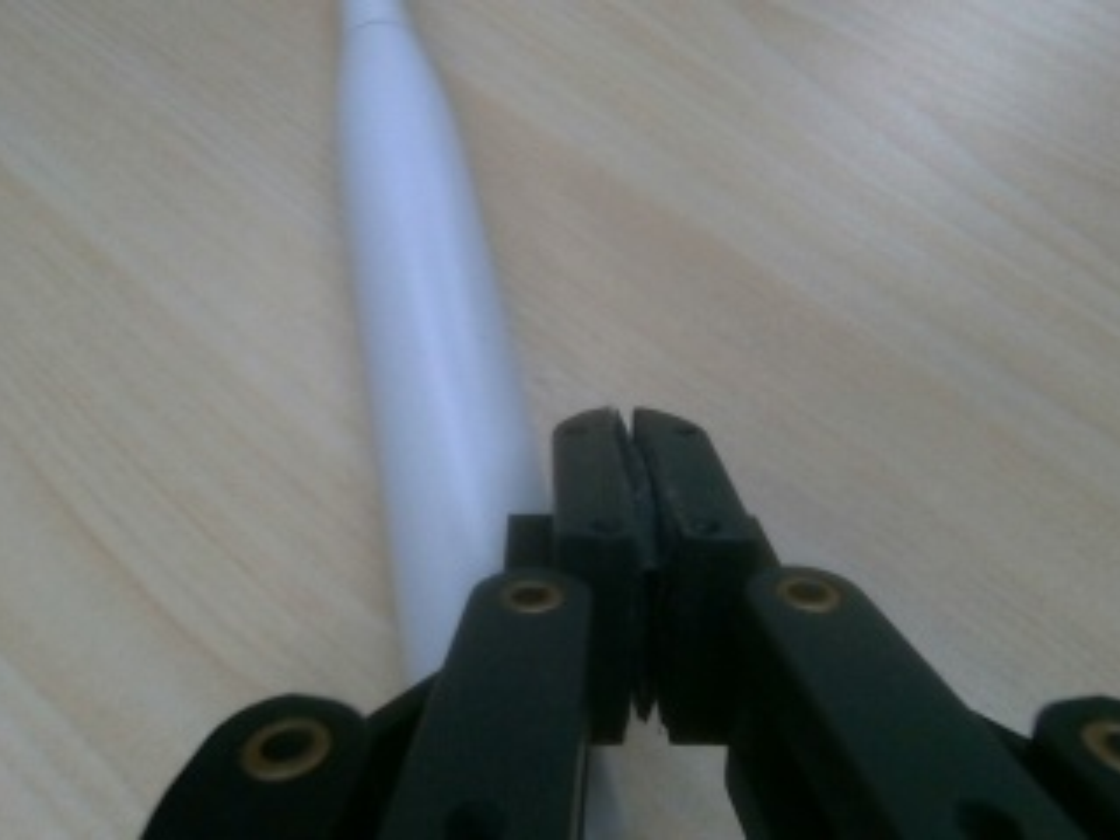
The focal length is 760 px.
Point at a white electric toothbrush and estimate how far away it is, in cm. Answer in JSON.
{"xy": [425, 351], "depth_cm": 12.4}
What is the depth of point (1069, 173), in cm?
16.3
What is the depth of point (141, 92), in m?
0.168
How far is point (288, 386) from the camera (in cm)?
14.2
